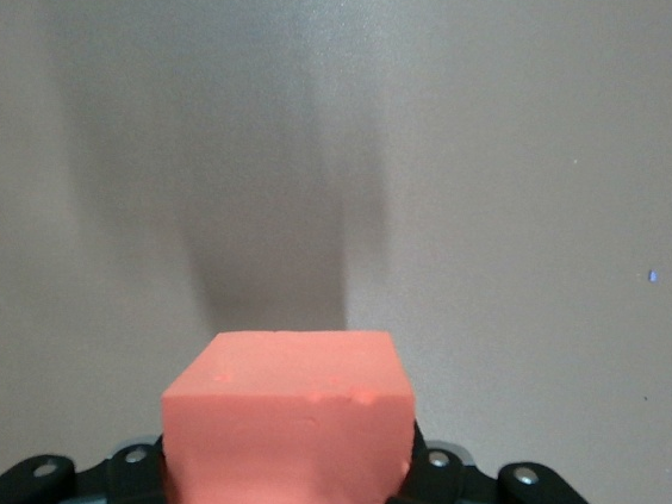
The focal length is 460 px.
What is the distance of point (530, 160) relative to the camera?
22.6 cm

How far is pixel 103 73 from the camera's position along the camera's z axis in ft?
0.692

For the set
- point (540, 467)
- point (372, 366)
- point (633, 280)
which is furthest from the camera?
point (633, 280)

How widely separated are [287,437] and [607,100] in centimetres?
21.8

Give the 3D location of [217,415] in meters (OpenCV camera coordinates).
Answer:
(-0.028, 0.039, 0.110)

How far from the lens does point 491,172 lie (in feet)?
0.742

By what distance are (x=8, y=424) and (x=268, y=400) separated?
0.198 m

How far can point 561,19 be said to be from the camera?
0.719 feet

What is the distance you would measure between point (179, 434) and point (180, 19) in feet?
0.603

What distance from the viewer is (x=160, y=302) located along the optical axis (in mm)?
225

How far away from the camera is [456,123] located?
22.2cm

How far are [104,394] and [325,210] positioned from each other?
145mm

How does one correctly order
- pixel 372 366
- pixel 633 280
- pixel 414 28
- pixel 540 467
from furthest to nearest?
pixel 633 280, pixel 414 28, pixel 372 366, pixel 540 467

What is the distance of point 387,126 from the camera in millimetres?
221

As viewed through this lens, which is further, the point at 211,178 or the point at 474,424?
the point at 474,424

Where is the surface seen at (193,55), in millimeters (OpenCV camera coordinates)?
(-66, -91, 212)

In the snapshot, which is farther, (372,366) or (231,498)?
(372,366)

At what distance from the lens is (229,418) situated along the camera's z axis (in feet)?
0.360

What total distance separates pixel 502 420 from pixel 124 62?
0.257 metres

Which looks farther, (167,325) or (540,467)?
(167,325)

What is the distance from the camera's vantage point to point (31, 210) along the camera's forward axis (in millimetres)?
217

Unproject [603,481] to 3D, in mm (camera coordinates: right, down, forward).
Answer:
(145, 125, 249)

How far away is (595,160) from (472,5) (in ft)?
0.314
